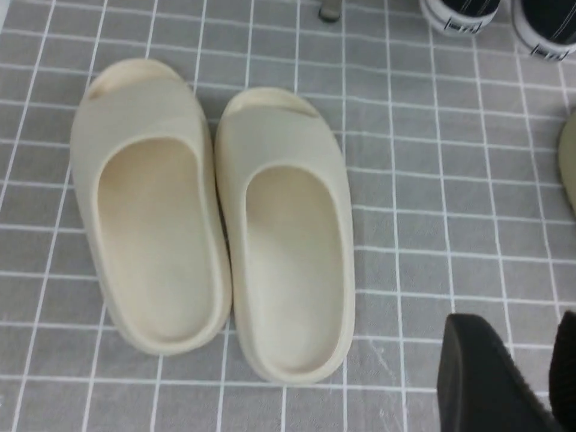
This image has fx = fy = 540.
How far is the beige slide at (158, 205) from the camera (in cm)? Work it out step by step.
True size: about 10.3 cm
Edges: (82, 216), (215, 197)
Size in the image = sqrt((215 - 82)^2 + (216 - 197)^2) = 134 px
Depth = focal length * true size / size in the image = 540 * 10.3 / 134 = 41.5 cm
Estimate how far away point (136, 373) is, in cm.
42.2
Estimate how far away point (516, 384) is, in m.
0.085
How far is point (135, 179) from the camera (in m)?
0.457
